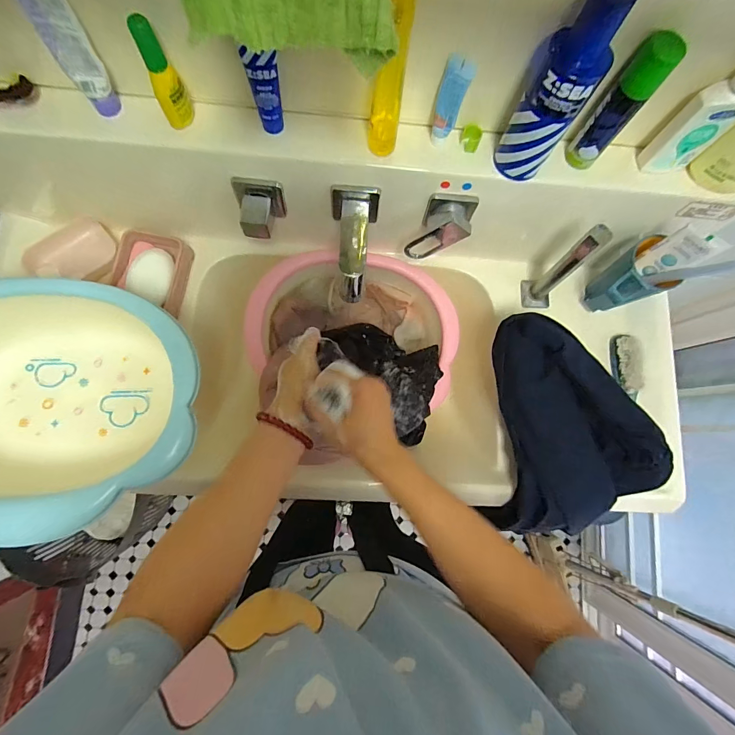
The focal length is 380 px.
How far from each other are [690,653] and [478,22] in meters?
1.433

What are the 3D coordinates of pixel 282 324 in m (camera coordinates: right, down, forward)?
(-0.133, -0.067, 0.595)

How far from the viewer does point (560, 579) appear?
46.38 inches

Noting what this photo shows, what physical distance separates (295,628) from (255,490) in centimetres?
11.6

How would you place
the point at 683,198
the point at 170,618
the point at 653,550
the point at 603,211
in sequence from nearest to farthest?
the point at 170,618, the point at 683,198, the point at 603,211, the point at 653,550

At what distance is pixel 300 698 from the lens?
0.210m

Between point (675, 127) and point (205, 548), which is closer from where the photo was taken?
point (205, 548)

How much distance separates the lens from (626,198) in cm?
50.1

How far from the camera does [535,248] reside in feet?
1.959

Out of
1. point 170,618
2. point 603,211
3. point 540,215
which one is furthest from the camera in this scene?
point 540,215

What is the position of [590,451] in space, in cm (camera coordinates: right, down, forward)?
(28.8, 10.9, 48.3)

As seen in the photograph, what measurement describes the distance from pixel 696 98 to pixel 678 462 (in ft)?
1.481

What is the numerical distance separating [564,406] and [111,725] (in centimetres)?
50.5

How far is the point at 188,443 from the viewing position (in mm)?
447

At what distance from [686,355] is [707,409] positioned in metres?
0.192

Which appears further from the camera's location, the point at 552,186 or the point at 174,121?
the point at 552,186

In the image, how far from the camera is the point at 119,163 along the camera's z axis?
1.811 ft

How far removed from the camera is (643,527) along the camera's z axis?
43.16 inches

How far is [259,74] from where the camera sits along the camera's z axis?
35.6 cm

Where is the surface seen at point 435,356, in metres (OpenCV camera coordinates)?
(0.098, -0.015, 0.542)

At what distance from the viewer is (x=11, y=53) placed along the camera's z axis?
413 mm

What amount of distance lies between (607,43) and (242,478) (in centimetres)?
46.8

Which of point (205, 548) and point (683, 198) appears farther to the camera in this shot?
point (683, 198)
